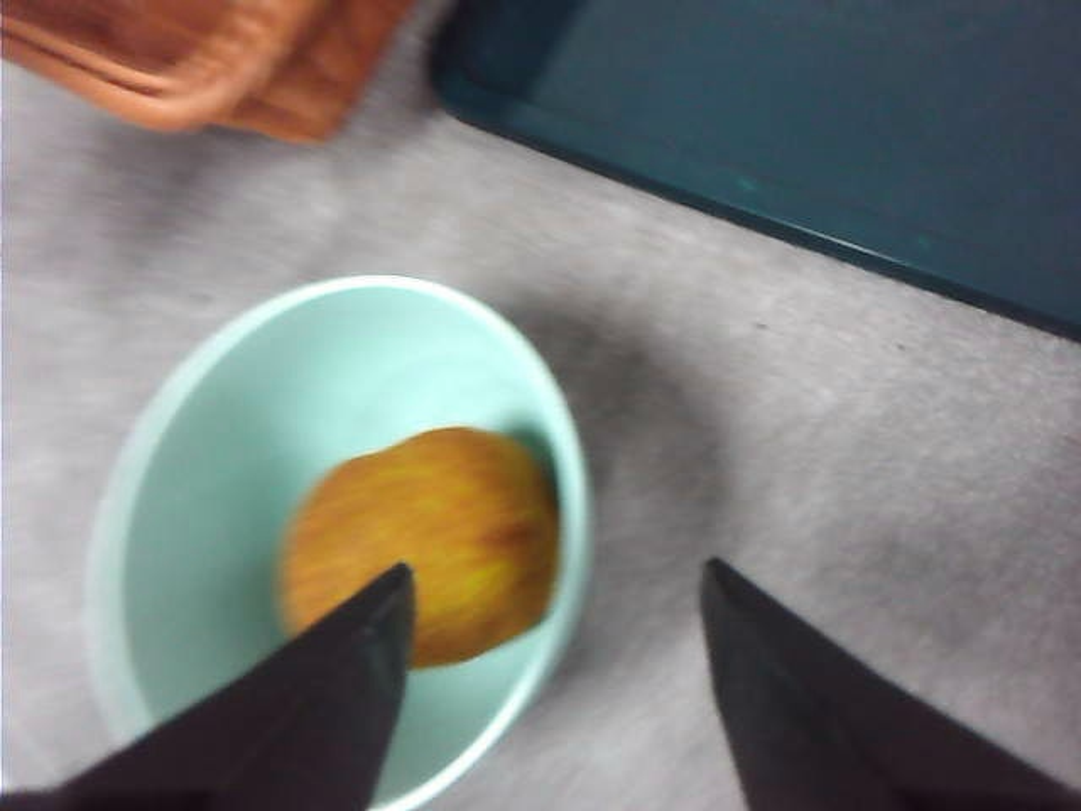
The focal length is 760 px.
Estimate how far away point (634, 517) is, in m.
0.203
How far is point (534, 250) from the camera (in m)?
0.236
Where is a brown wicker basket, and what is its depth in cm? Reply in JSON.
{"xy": [287, 93], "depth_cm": 24.2}
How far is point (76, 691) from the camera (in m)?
0.245
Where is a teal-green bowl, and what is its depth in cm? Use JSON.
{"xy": [343, 367], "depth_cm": 20.3}
